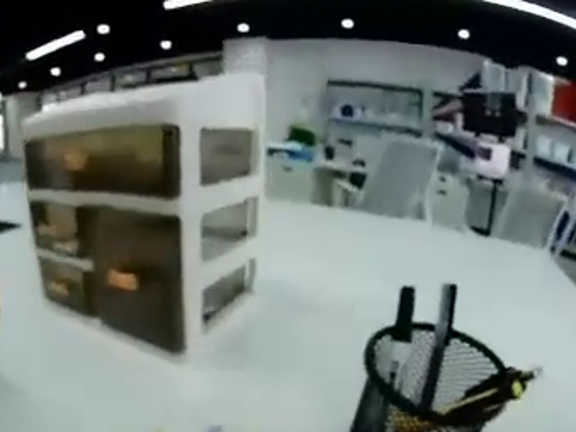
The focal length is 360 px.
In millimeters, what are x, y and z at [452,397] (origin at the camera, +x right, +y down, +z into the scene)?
(106, 102, 184)

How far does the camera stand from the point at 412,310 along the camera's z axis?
20.0 centimetres

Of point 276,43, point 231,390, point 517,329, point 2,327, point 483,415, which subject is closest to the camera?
point 483,415

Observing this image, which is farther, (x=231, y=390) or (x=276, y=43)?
(x=276, y=43)

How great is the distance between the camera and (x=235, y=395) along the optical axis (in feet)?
0.862

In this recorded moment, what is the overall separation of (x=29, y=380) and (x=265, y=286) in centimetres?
31.8

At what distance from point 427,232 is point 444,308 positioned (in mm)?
722

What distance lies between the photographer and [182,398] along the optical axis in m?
0.249

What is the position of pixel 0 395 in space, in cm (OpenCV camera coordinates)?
(-23.5, 14.4, 20.0)

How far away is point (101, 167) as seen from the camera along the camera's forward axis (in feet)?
0.919

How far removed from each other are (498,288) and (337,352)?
0.386 meters

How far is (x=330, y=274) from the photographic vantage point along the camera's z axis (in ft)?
1.777

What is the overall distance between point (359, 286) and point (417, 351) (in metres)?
0.307

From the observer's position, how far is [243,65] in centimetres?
530.2

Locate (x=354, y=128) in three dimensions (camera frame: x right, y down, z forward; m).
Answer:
(0.981, -1.265, 5.052)

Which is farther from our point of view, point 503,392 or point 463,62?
point 463,62

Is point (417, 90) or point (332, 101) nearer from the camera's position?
point (417, 90)

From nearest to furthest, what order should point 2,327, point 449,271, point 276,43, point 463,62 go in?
point 2,327 < point 449,271 < point 463,62 < point 276,43

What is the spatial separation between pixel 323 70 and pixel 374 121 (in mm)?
1038

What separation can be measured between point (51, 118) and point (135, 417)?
0.289 meters

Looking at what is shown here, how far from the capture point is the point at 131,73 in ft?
18.303

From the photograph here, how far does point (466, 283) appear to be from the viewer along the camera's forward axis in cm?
55.7

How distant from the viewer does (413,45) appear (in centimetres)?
454.7
